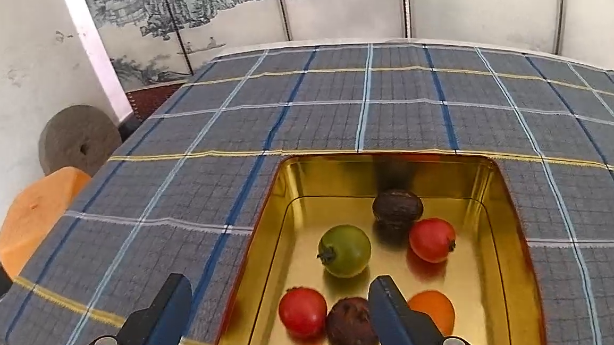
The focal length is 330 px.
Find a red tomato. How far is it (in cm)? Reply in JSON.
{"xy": [302, 310], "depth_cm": 18.7}
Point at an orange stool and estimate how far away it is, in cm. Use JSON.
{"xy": [36, 209], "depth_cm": 68.0}
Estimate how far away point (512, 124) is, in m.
0.31
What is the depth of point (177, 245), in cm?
28.0
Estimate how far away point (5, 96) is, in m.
1.01
